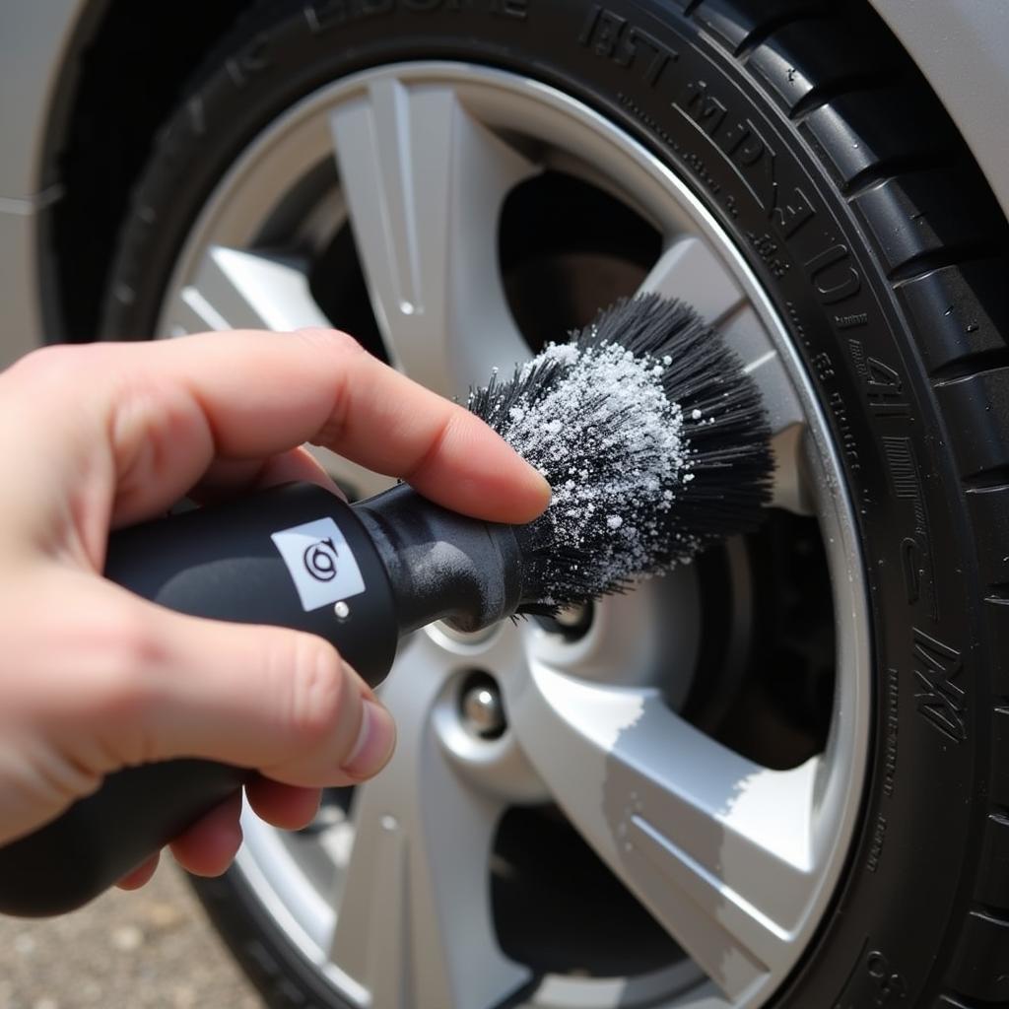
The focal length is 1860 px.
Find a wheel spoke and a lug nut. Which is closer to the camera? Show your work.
Wheel spoke: at (677, 821), depth ≈ 71.6 cm
Lug nut: at (482, 707), depth ≈ 81.0 cm
Depths: 71.6 < 81.0
Closer: wheel spoke
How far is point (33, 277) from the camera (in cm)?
93.9
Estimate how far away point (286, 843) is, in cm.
92.3
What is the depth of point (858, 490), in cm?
63.6
